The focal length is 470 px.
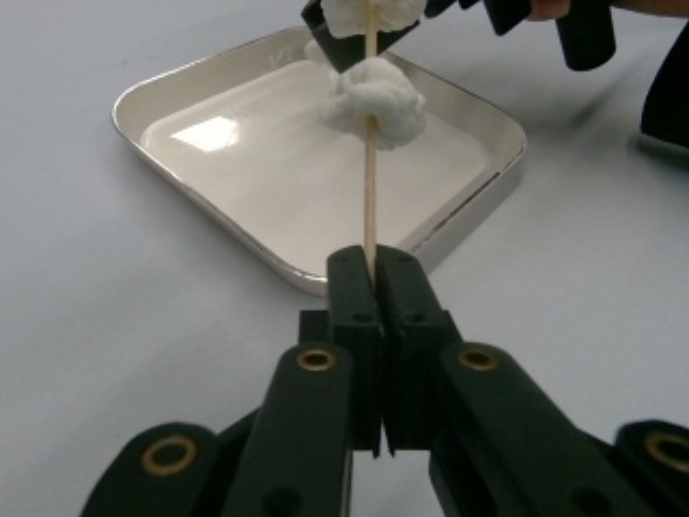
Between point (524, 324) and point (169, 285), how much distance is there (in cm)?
13.1

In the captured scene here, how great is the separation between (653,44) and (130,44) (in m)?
0.375

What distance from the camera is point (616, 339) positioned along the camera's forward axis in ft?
0.581

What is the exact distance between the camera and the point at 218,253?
7.02 inches

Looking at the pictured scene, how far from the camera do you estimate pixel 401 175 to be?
0.718 feet

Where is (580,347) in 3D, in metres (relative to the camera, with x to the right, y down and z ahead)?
(0.085, 0.032, 0.172)

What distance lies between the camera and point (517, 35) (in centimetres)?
34.8

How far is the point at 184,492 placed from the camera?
50mm

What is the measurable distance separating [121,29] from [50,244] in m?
0.180

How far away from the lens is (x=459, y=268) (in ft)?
0.623

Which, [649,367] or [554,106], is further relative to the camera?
[554,106]

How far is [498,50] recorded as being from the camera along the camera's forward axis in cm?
32.6

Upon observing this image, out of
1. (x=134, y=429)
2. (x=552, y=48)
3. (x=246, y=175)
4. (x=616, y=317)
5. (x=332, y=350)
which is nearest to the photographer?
(x=332, y=350)

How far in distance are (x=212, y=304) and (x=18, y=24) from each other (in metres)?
0.244

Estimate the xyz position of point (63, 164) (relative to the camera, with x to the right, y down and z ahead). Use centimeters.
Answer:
(-12.4, -4.1, 19.8)

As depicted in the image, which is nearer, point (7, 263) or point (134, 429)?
point (134, 429)

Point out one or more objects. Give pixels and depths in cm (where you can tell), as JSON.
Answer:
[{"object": "thin wooden skewer", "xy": [369, 205]}, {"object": "shallow white tray", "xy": [218, 110], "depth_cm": 23.5}]

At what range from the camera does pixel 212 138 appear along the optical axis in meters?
0.220
